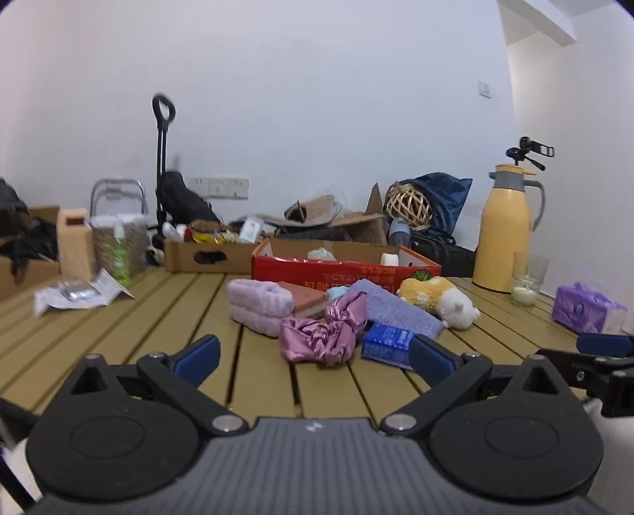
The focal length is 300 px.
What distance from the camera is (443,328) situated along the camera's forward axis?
0.402m

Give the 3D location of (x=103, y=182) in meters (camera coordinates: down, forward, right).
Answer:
(-0.367, 1.043, -0.952)

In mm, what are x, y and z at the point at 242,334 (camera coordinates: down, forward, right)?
(87, 354, -91)

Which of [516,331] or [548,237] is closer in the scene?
[516,331]

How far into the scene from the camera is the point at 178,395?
0.069 meters

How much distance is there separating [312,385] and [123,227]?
478 millimetres

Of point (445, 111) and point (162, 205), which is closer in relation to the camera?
point (162, 205)

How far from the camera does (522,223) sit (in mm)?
566

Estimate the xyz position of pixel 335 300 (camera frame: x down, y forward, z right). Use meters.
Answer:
(0.042, 0.344, 0.024)

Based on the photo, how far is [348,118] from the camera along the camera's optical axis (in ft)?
3.794

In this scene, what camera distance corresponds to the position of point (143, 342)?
0.298m

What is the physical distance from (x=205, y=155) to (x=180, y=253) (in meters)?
0.692

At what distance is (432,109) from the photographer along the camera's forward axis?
3.913 ft

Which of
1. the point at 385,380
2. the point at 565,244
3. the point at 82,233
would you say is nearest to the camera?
the point at 385,380

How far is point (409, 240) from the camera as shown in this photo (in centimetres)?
87.5

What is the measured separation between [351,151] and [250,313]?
1.017 meters

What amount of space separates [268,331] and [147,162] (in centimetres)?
111.2

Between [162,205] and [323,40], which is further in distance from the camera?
[323,40]

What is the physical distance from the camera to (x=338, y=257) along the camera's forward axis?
2.317 feet

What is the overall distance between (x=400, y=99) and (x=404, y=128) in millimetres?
144

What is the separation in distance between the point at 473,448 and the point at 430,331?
1.112ft

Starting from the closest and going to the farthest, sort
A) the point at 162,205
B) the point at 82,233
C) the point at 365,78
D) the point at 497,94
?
the point at 82,233 → the point at 162,205 → the point at 365,78 → the point at 497,94

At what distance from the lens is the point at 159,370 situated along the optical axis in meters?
0.081
